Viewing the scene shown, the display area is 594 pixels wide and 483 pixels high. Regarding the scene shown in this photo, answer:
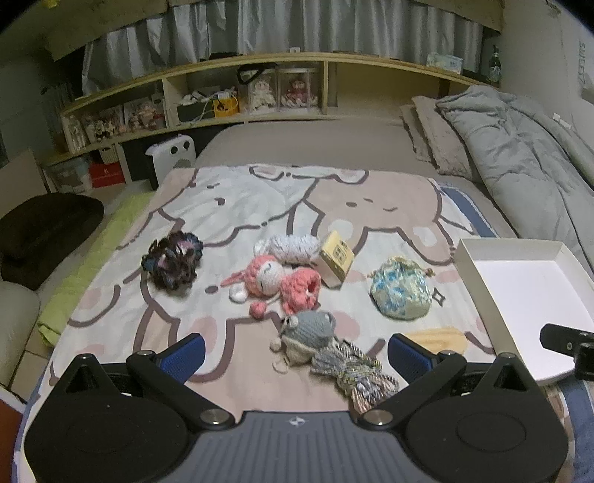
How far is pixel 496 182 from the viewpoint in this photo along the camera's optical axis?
0.59 metres

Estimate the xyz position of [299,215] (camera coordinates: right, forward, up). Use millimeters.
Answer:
(6, 525, 107)

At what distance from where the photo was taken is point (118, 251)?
0.43 m

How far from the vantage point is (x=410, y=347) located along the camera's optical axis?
0.12m

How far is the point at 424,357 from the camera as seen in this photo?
104 millimetres

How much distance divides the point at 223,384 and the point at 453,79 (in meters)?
1.35

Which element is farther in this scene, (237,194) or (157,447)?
(237,194)

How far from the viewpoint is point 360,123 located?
1003 millimetres

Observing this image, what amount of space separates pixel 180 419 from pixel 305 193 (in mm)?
567

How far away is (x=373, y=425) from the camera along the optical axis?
0.189 ft

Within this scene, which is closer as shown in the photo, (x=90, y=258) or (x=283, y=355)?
(x=283, y=355)

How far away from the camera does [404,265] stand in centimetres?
39.2

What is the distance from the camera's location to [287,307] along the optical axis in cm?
32.6

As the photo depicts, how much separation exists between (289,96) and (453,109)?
27.54 inches

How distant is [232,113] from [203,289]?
40.47 inches

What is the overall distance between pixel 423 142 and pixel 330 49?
0.71 metres

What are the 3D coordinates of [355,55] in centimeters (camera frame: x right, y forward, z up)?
(23.3, 83.3, 85.8)

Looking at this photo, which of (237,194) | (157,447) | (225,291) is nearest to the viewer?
(157,447)

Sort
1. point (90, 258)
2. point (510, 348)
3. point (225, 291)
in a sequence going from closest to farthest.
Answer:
point (510, 348)
point (225, 291)
point (90, 258)

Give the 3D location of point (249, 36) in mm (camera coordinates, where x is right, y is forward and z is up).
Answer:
(-232, 981, 1154)

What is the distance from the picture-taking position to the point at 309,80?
0.97 m

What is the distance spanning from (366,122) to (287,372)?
1070 mm

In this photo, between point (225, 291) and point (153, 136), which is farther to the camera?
point (153, 136)
